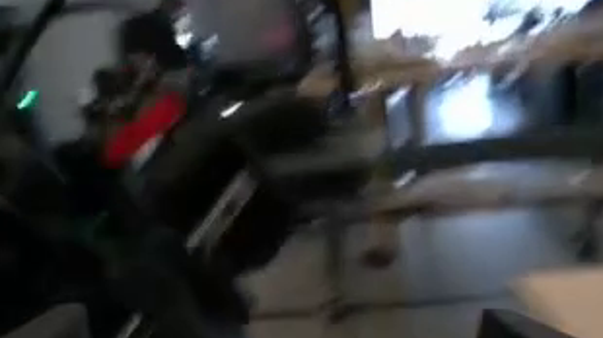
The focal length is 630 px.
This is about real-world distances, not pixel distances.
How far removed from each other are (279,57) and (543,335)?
0.960 meters

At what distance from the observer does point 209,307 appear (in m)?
0.219

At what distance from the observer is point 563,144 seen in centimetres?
244.2

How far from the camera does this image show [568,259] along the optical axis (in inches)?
121.71

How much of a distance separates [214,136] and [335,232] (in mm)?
2814

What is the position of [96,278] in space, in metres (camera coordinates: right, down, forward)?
(-0.075, 0.040, 0.220)

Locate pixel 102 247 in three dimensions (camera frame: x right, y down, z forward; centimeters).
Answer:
(-7.1, 2.8, 21.5)

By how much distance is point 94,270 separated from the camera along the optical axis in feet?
0.721

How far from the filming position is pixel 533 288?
1097 mm

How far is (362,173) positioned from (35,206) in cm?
81.5

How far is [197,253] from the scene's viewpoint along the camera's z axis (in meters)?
0.234

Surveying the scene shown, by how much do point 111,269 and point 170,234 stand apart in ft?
0.082

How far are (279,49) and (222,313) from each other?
2.752 feet

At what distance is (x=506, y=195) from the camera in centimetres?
247.0

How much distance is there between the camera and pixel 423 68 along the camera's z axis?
267.7 cm

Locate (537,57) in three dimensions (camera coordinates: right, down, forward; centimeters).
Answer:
(87.2, -41.1, 252.4)

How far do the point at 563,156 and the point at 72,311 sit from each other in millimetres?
2570

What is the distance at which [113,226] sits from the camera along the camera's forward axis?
21.6 cm
